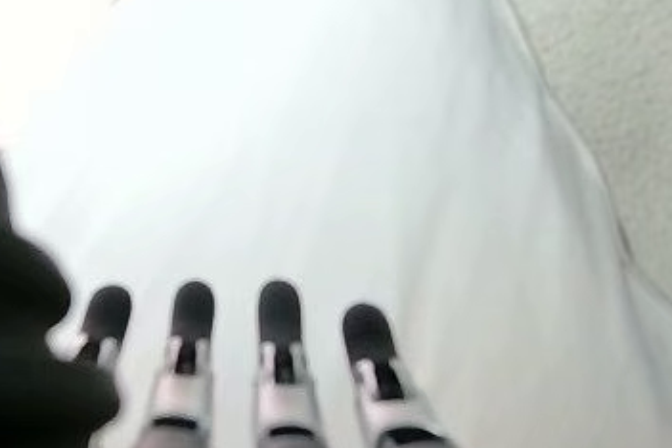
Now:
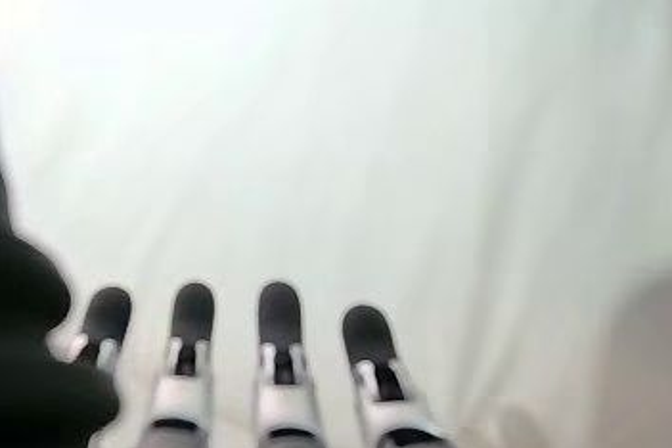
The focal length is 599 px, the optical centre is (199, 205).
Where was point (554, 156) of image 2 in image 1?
[457, 241]
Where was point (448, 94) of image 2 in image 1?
[374, 192]
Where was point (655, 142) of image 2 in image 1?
[537, 230]
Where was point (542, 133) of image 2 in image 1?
[447, 222]
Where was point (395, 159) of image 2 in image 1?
[333, 246]
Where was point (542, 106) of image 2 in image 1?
[446, 201]
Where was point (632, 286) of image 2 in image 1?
[525, 351]
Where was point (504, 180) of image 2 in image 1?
[419, 262]
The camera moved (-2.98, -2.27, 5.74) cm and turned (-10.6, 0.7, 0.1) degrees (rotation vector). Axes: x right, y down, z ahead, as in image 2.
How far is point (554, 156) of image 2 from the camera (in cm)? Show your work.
Same point in image 1: (457, 241)
Lens distortion: too large to triangulate
Depth: about 32.5 cm
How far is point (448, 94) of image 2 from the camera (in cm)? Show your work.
Same point in image 1: (374, 192)
Lens distortion: small
Corrected for the turn = (374, 192) rotated by (10.6, -0.7, -0.1) degrees = (370, 79)
Parallax in x = 370 - 448 = -78 px
Pixels from centre = 370 - 199 = 171 px
Depth = (focal length * move right - pixels from centre * move ahead) / parallax = (599 * (-2.98) - 171 * 5.74) / (-78) = (-1785.02 - 981.54) / (-78) = -2766.56 / (-78) = 35.5 cm
